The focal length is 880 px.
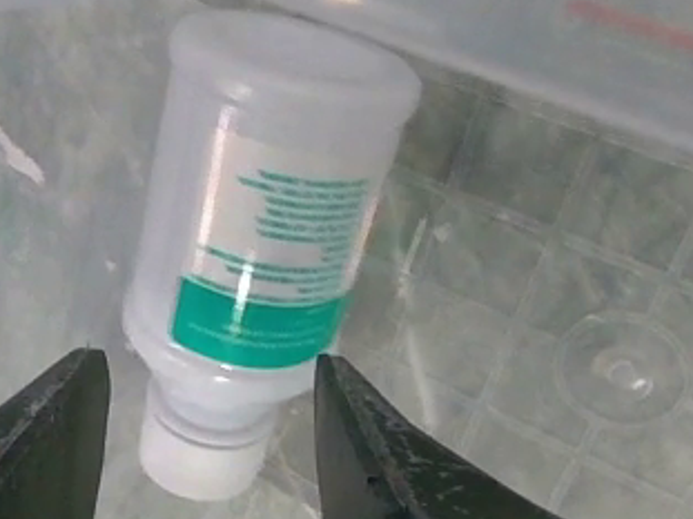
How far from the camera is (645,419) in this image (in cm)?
18.2

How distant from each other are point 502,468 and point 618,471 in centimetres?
2.4

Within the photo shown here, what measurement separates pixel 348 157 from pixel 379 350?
6.5 centimetres

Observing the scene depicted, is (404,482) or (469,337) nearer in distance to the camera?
(404,482)

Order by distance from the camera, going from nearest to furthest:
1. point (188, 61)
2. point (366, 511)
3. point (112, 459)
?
1. point (366, 511)
2. point (188, 61)
3. point (112, 459)

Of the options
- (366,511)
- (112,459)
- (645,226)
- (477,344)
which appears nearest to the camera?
(366,511)

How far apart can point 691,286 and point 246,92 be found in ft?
0.299

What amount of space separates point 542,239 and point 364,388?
0.068 meters

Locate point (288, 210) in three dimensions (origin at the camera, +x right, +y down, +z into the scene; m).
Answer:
(-0.010, -0.008, 0.150)

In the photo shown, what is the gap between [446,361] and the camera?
0.642ft

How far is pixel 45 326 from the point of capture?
9.63 inches

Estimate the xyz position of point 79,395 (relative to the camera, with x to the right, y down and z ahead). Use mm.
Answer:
(-37, 19, 117)

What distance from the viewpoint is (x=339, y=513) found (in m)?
0.095

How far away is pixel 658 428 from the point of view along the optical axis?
182 mm

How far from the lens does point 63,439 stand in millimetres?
105

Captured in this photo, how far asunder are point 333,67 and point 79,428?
0.071 meters

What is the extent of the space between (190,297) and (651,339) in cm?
8.9

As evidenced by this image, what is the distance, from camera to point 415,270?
7.54 inches

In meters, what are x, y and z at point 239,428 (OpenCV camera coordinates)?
(-0.022, 0.035, 0.177)

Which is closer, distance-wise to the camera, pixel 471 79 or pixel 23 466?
pixel 23 466

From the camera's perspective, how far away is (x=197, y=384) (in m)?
0.166

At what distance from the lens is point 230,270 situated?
15.5cm

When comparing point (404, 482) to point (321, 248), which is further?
point (321, 248)
